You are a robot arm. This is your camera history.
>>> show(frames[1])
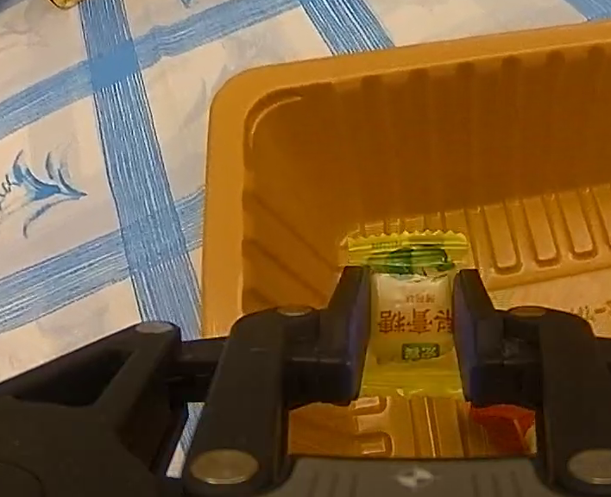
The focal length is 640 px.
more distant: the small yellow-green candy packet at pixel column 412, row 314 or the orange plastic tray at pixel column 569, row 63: orange plastic tray
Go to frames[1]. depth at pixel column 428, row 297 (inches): 6
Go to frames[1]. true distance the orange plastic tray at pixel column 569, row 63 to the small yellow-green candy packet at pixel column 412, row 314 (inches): 4
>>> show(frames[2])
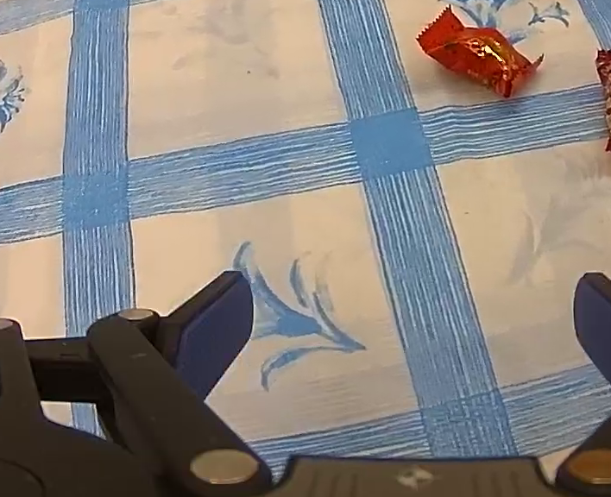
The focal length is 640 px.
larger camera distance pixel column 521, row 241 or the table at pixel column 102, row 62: table at pixel column 102, row 62
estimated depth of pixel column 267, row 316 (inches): 9
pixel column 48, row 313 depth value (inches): 9
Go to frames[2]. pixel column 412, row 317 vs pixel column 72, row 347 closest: pixel column 72, row 347
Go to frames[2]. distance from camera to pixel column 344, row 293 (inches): 9
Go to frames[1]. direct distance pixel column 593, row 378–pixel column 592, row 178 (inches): 7
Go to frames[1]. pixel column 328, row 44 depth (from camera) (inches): 12
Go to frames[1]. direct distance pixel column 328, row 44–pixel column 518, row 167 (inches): 5
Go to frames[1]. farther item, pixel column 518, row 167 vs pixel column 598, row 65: pixel column 518, row 167
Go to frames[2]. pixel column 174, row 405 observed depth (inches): 3
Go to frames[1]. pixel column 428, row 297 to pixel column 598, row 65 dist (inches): 4
